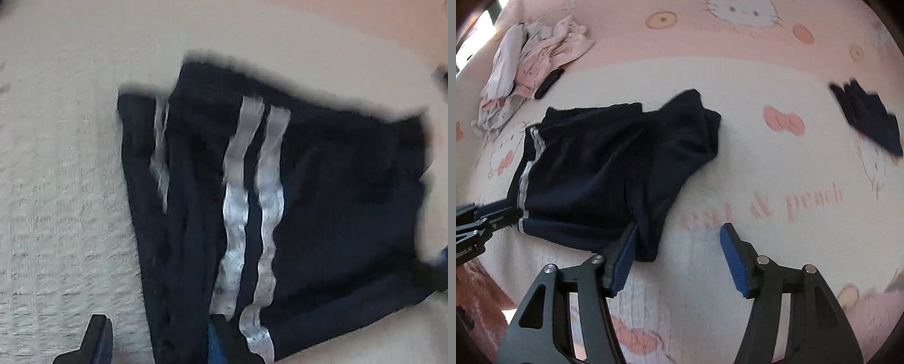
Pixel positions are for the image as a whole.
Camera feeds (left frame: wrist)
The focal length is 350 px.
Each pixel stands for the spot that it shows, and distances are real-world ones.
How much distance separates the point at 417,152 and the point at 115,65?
0.613 feet

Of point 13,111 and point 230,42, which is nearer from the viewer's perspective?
point 13,111

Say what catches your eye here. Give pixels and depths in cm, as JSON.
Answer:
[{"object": "navy shorts", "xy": [274, 212], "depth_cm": 14.0}]

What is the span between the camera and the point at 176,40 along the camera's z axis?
8.63 inches

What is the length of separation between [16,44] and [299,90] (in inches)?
7.43

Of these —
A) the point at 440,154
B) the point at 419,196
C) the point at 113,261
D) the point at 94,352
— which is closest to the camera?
the point at 94,352

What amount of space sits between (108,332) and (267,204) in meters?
0.08

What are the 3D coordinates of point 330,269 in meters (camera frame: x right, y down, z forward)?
(0.048, 0.036, 0.144)

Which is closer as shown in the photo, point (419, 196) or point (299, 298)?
point (299, 298)

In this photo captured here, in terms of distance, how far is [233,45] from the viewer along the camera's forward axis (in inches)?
9.44

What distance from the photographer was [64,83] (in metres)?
0.17

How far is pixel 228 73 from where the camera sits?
0.491 feet

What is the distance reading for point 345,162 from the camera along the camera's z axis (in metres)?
0.16

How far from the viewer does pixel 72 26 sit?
0.636 feet

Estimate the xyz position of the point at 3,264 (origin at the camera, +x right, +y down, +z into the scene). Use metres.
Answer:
(-0.087, 0.031, 0.114)

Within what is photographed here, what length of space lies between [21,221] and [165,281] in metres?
0.07

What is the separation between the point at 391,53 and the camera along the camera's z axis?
37.2 cm

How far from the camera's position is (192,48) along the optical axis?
0.22m
